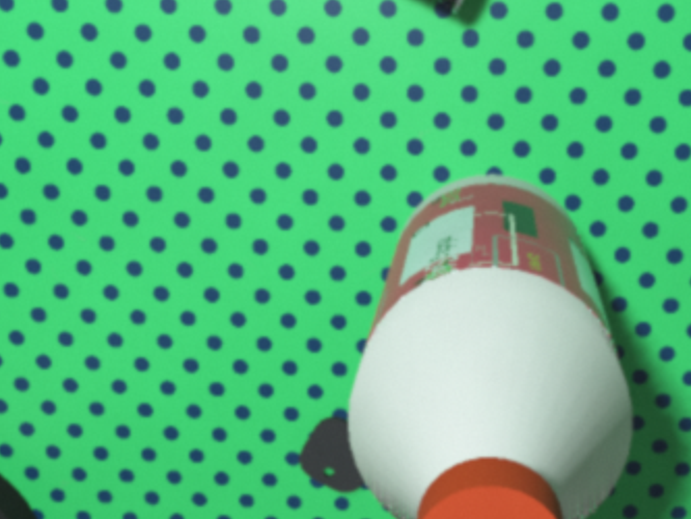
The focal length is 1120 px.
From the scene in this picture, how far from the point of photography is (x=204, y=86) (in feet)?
1.320

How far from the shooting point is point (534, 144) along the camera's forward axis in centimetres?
39.3

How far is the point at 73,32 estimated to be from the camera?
0.403 m

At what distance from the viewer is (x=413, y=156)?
400mm

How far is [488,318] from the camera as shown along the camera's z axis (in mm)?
256

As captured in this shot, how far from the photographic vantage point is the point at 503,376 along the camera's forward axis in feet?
0.799

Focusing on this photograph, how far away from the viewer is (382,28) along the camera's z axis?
38.9cm

